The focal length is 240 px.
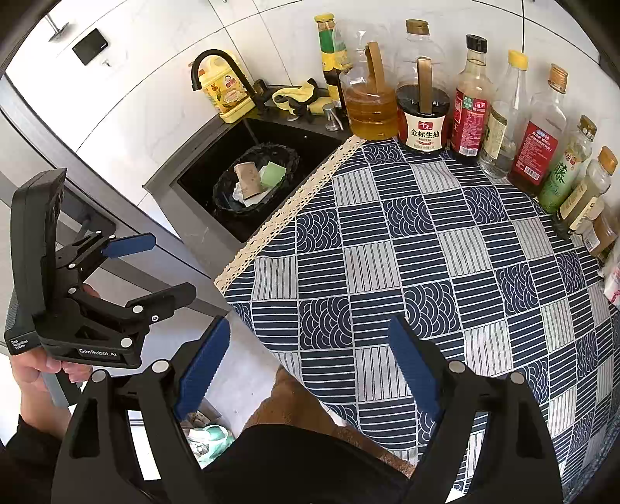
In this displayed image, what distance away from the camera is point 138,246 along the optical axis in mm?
198

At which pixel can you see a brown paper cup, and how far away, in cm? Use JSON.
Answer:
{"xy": [248, 178], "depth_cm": 55.8}

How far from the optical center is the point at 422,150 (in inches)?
14.63

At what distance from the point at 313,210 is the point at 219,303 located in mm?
1030

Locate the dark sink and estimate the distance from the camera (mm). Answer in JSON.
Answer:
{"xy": [194, 182], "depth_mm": 661}

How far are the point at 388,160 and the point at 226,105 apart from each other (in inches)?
21.04

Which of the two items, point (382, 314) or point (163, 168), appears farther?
point (163, 168)

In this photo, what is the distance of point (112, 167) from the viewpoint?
0.49m

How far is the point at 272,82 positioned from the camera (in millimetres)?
624

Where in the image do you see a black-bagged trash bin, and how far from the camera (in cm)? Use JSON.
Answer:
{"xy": [225, 198], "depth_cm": 61.3}

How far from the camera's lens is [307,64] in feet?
1.57

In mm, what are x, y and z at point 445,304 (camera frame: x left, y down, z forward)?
(-186, 63, 276)

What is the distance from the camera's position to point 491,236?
11.27 inches

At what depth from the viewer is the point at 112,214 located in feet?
1.90

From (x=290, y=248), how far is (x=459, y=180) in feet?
1.05

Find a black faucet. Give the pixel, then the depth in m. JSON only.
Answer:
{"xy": [241, 75], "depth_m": 0.501}

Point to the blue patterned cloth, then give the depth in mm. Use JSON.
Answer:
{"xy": [426, 252], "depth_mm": 314}

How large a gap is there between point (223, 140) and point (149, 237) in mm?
578

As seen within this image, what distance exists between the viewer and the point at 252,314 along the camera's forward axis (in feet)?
1.14

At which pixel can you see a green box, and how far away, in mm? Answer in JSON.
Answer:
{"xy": [273, 173], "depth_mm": 560}

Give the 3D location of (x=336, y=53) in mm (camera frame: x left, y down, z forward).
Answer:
(-58, -401, 340)

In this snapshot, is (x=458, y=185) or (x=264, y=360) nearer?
(x=458, y=185)

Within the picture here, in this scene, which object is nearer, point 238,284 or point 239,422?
point 238,284
